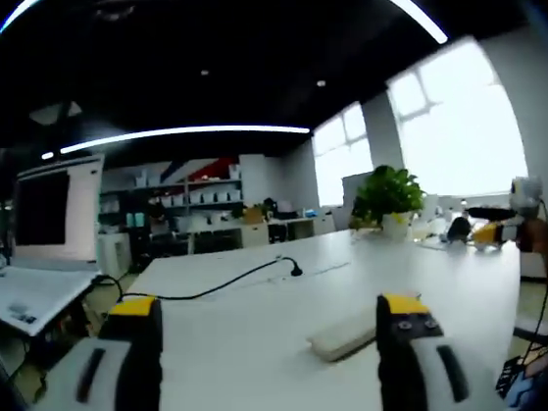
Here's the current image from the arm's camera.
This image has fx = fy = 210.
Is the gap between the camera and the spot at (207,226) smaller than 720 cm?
Yes
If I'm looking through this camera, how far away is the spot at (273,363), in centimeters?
Roughly 22.2 cm.
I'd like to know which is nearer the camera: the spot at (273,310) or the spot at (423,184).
The spot at (273,310).
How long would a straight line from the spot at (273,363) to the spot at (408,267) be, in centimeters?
It comes to 49.7 cm.
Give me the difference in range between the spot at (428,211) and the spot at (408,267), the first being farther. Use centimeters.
Approximately 74.2 cm.
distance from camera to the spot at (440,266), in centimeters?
That's 43.4 cm.
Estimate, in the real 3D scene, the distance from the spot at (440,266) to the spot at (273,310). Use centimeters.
Around 49.6 cm, point to point.
